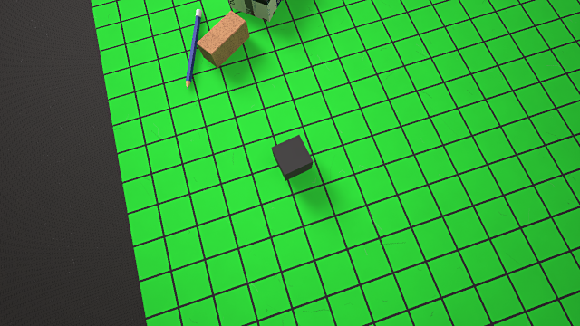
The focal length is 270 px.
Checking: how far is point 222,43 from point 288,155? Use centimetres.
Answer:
16.9
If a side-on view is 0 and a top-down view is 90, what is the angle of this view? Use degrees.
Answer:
76
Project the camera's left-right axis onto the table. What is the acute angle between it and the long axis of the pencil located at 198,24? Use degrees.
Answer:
87
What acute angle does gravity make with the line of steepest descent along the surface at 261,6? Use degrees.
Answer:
0
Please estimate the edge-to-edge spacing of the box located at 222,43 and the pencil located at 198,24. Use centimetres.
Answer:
1.0
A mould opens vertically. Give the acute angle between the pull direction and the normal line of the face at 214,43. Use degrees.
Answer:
1
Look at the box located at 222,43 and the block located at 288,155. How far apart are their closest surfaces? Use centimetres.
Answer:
14.4
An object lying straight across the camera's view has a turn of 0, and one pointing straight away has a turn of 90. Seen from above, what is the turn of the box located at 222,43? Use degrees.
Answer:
50
